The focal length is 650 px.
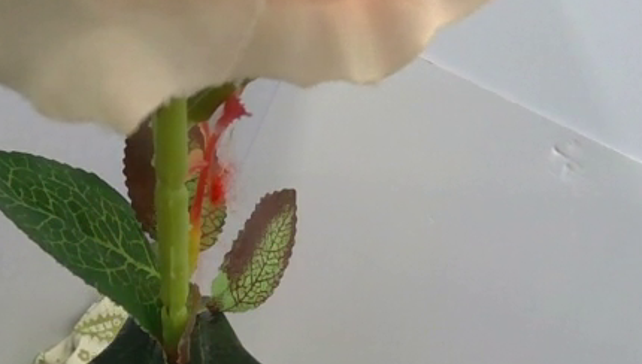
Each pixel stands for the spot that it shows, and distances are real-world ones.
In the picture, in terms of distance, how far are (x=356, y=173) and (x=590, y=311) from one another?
260 millimetres

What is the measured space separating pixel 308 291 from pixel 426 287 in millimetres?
141

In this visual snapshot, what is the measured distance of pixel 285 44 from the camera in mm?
72

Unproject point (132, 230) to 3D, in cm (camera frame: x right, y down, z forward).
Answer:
(-3.2, 0.8, 10.6)

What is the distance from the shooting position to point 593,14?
0.62 m

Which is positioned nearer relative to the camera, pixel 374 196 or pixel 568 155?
pixel 568 155

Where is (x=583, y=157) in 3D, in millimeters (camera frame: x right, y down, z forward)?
(226, -20, 631)

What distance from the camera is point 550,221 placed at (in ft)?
2.12

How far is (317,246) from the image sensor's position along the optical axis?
76.1 centimetres

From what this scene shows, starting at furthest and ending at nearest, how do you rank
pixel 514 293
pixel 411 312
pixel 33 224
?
pixel 411 312, pixel 514 293, pixel 33 224

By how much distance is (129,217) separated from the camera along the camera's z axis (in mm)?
107

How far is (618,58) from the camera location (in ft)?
2.00

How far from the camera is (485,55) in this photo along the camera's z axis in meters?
0.66

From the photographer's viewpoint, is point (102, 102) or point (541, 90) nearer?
point (102, 102)

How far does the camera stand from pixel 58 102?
0.229 ft

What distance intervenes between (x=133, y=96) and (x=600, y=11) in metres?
0.61

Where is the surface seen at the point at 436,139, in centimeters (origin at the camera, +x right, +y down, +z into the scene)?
(11.1, -4.1, 69.2)

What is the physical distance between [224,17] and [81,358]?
0.76 m

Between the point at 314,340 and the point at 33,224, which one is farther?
the point at 314,340

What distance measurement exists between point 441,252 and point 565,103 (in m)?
0.18

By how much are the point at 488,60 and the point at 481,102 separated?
0.04 metres

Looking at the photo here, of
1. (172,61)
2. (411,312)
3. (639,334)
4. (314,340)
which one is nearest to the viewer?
(172,61)

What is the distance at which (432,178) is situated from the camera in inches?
27.40
